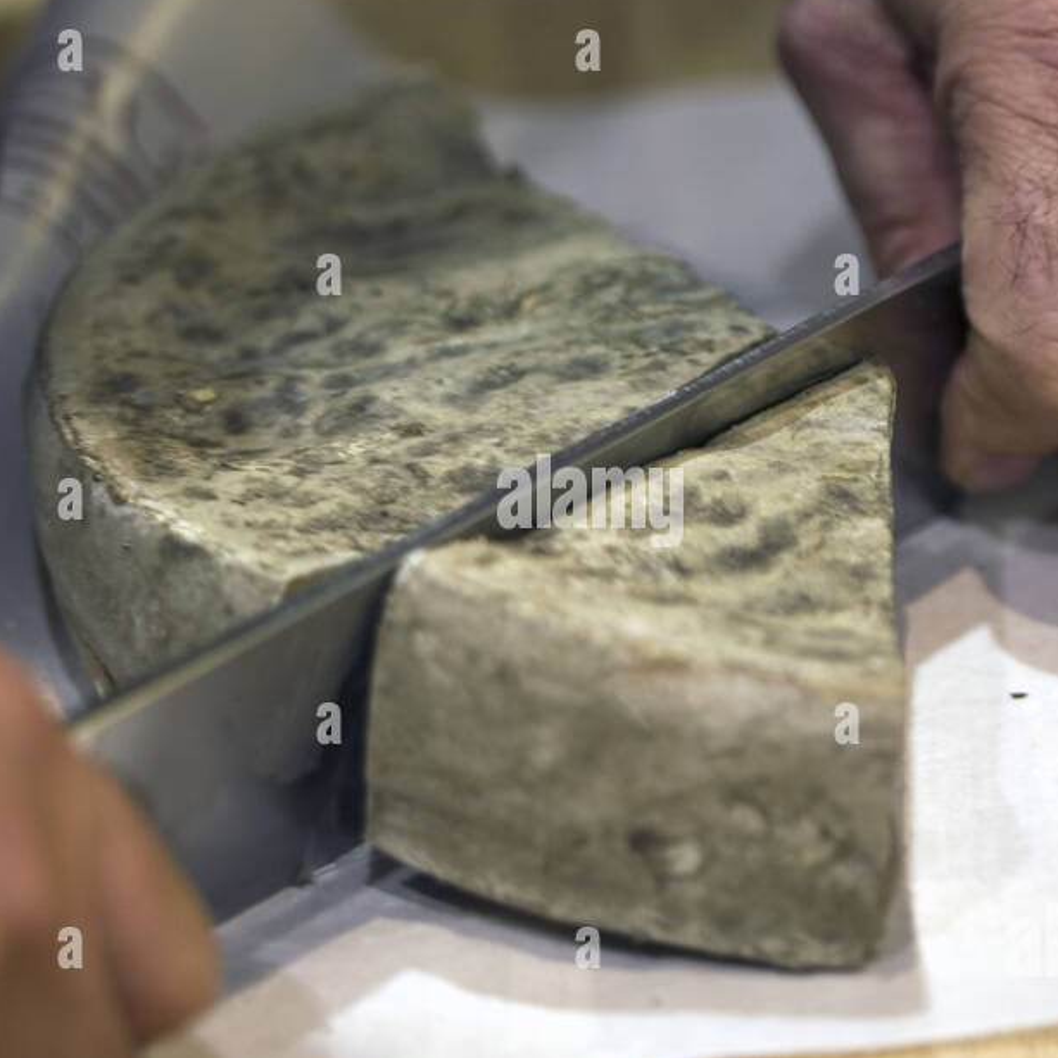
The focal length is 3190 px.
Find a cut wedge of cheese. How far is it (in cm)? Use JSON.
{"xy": [667, 698], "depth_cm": 55.3}
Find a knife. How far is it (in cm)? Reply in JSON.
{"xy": [320, 636], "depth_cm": 56.3}
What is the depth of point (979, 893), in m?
0.592
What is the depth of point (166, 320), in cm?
65.7
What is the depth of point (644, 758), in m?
0.558
